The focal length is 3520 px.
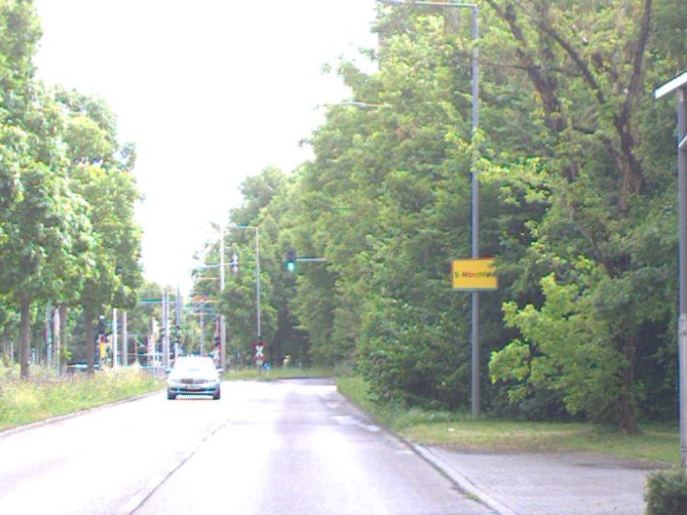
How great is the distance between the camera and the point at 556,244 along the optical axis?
6724cm

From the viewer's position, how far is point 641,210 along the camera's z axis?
60601 mm

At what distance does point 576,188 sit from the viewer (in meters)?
56.0

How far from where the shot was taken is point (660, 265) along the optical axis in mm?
54900

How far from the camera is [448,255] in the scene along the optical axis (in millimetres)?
74021

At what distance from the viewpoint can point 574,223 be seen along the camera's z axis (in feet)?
200
